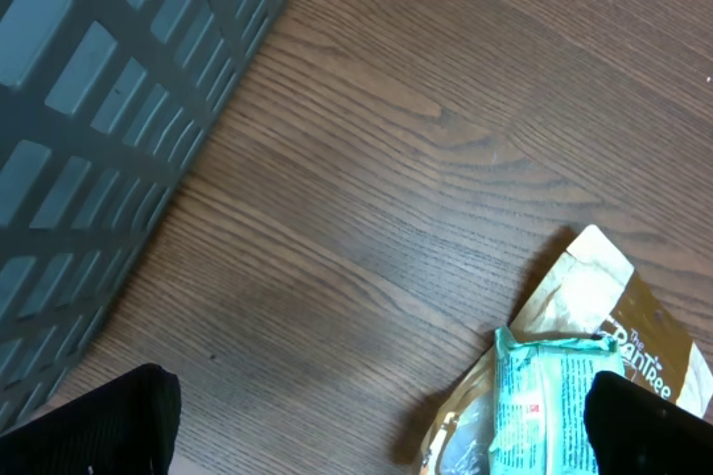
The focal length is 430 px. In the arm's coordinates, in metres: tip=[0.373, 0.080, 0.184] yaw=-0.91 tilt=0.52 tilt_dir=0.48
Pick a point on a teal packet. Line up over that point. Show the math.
Teal packet: at (545, 370)
Spot straight below the gripper: (348, 304)
Error right in the image ≈ 0.115 m
Error up in the image ≈ -0.035 m
Image right, in the arm's axes = (cos(yaw), sin(yaw)) = (cos(-0.91), sin(-0.91)) = (0.614, -0.790)
Image up, in the arm's axes = (-sin(yaw), cos(yaw)) = (0.790, 0.614)
Move = error right × image right + error up × image up = 0.115 × (0.614, -0.790) + (-0.035) × (0.790, 0.614) = (0.043, -0.112) m
Goal = tip + move = (0.373, 0.080) + (0.043, -0.112) = (0.416, -0.032) m
Length of the move = √(0.043² + (-0.112)²) = 0.120 m
Lined up before moving (within 0.02 m)? 0.120 ≥ 0.02, so no
